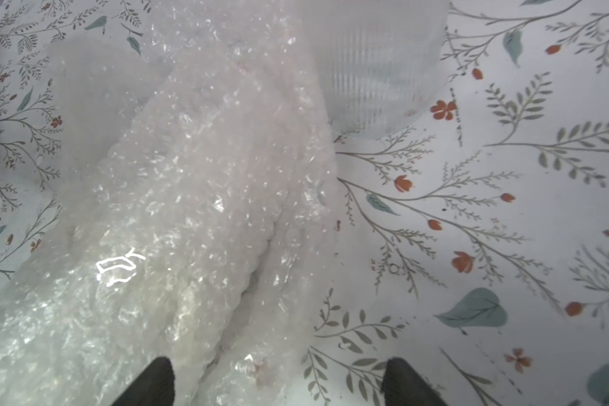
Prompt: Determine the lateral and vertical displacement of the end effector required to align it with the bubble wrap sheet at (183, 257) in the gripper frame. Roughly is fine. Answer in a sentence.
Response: For the TCP to aim directly at the bubble wrap sheet at (183, 257), the required in-plane correction is 0.05 m to the left and 0.00 m up.

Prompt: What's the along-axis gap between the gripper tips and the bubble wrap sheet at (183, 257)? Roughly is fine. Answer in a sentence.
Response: The fingertips would draw even with the bubble wrap sheet at (183, 257) after a forward move of 0.05 m.

